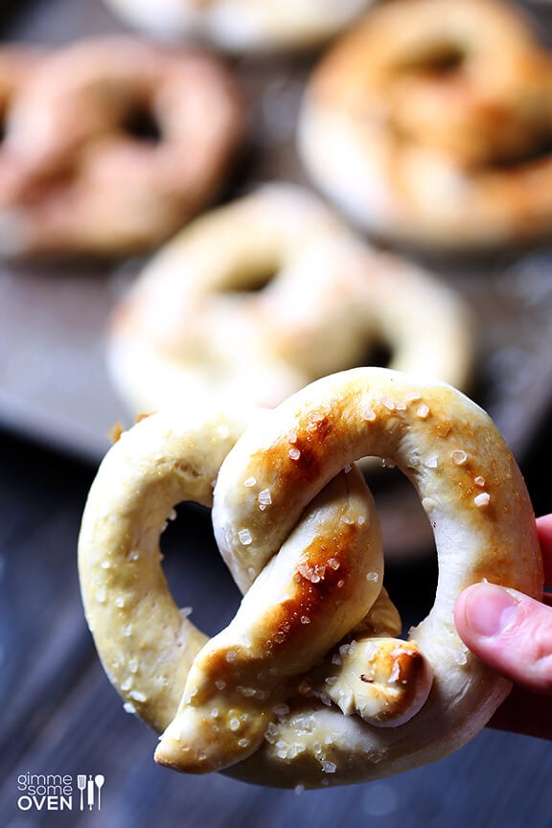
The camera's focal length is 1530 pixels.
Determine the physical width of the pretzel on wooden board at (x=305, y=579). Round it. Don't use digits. Eleven centimetres.
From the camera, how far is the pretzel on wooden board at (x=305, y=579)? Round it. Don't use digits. Thirty-five centimetres.
